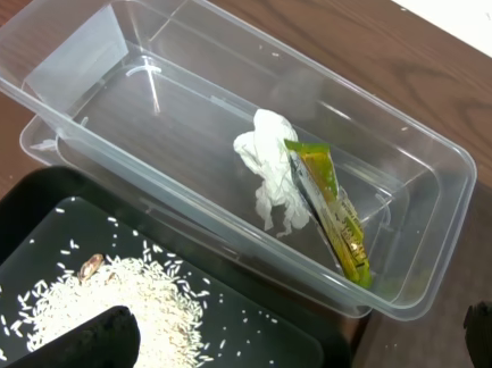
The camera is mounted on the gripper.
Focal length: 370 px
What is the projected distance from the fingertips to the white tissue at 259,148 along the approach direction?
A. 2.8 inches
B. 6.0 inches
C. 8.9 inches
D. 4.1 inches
C.
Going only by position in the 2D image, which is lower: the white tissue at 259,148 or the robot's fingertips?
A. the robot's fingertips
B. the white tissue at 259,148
A.
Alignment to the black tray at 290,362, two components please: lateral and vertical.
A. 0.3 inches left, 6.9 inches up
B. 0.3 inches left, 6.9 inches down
B.
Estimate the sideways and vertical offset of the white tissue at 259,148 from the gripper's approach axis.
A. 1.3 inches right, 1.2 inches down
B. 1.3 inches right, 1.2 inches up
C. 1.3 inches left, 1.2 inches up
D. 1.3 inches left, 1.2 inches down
D.
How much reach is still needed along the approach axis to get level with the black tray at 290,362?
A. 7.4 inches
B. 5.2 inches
B.
